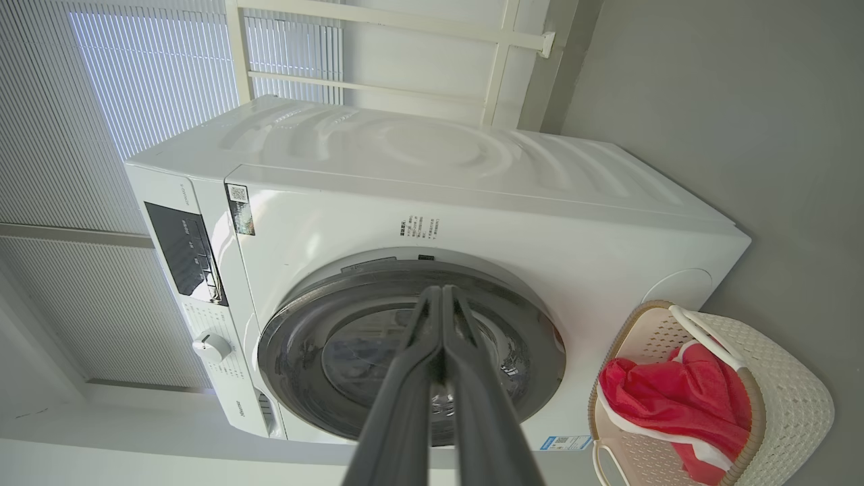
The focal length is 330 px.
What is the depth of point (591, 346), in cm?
52.9
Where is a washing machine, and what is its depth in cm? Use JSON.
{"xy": [325, 208], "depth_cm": 41.1}
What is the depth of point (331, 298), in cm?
42.3
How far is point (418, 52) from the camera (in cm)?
113.5
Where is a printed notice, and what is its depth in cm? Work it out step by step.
Position in the image: (418, 227)
Endpoints: (400, 225), (438, 228)
Apparent span = sqrt((438 - 400)**2 + (228 - 225)**2) = 38 px
Actual span ~ 4.8 cm
Distance = focal length * actual span / apparent span = 330 * 4.8 / 38 = 41.7 cm
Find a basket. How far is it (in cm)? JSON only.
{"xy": [790, 399], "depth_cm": 30.9}
